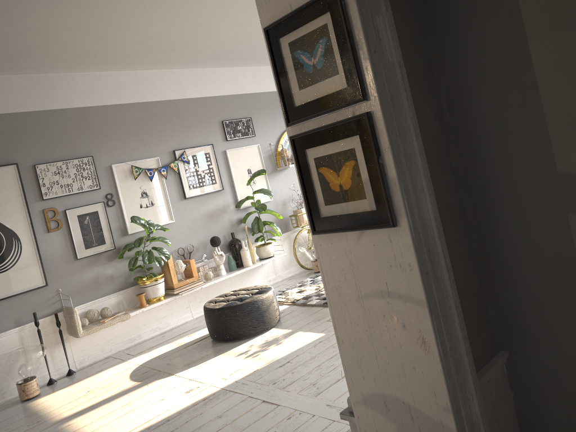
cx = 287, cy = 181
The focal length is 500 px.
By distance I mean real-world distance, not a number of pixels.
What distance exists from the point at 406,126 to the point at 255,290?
3.73 metres

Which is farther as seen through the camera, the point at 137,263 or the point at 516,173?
the point at 137,263

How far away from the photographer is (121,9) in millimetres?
4000

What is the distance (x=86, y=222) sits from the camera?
17.1 ft

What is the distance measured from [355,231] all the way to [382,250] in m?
0.11

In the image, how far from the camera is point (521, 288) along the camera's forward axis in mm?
1730

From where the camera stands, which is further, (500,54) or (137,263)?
(137,263)

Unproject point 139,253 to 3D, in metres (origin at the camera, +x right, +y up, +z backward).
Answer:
(-1.65, -0.80, -5.51)

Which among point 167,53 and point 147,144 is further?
point 147,144

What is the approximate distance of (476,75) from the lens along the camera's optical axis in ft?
5.60

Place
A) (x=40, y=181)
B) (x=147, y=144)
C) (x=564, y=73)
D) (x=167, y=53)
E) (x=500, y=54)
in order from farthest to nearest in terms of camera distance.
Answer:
1. (x=147, y=144)
2. (x=167, y=53)
3. (x=40, y=181)
4. (x=500, y=54)
5. (x=564, y=73)

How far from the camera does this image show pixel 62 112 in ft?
17.2

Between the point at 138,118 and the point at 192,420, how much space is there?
3619 mm

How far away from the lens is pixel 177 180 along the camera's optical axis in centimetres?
602

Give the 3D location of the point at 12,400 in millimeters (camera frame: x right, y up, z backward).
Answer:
(-2486, -1967, -4485)

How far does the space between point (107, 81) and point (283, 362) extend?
3.68 m

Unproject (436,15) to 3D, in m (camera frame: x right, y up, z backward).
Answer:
(0.53, 0.59, -1.77)

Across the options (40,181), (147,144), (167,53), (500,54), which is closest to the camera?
(500,54)

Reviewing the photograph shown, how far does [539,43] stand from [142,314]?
4976mm

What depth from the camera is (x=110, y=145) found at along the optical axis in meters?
5.52

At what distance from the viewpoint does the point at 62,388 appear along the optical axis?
14.7 ft

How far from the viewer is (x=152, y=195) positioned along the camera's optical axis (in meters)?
5.74

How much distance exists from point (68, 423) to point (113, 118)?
317 centimetres
